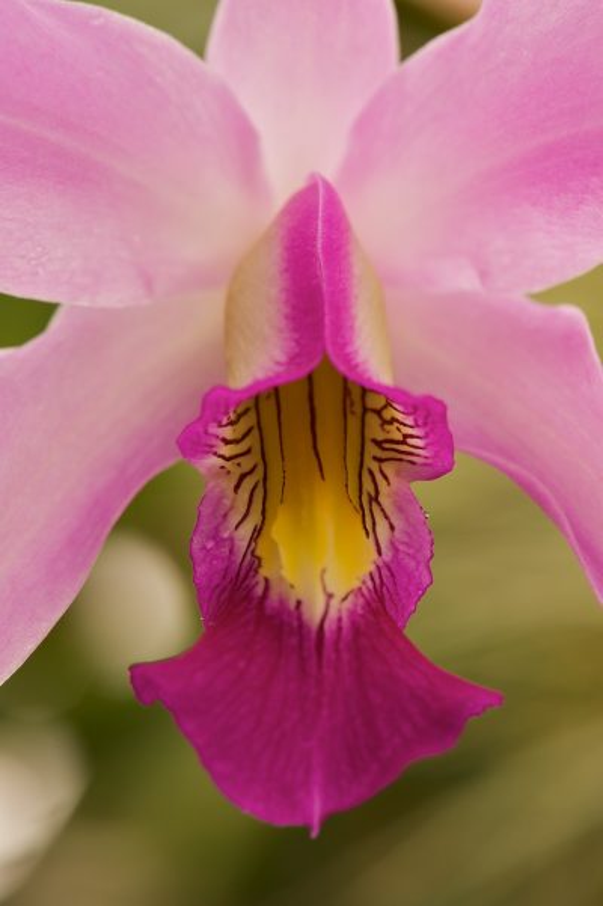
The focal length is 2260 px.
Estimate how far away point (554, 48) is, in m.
0.173
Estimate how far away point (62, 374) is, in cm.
18.1
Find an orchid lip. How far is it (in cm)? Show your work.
Pixel: (309, 540)
Opposite edges: (314, 829), (318, 178)
Size in pixels = √((318 - 314)² + (829 - 178)²) = 651 px
True size ≈ 5.0 cm
Distance from the camera = focal length × true size / size in pixels = 2260 × 5.0 / 651 = 17.4 cm
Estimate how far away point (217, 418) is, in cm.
17.3
